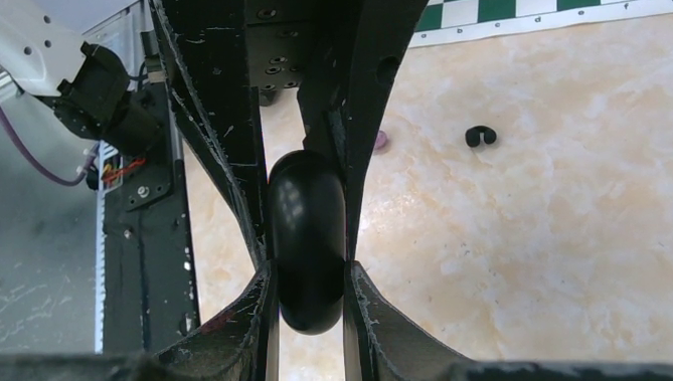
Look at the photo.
When point [187, 134] and point [132, 51] are compared by distance to the camera, the closer is point [187, 134].
Point [104, 344] lies at roughly 17.7 in from the camera.
Point [513, 154] and point [625, 330] differ in depth, and the closer of them is point [625, 330].
